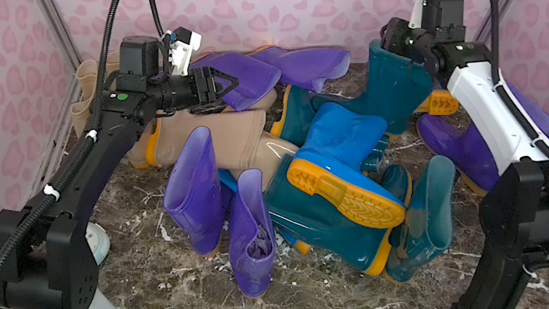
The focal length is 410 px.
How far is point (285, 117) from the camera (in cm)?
102.3
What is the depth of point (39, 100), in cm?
108.7
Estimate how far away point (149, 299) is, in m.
0.823
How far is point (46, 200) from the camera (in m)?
0.456
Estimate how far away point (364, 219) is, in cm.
80.8
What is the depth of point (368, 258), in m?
0.806
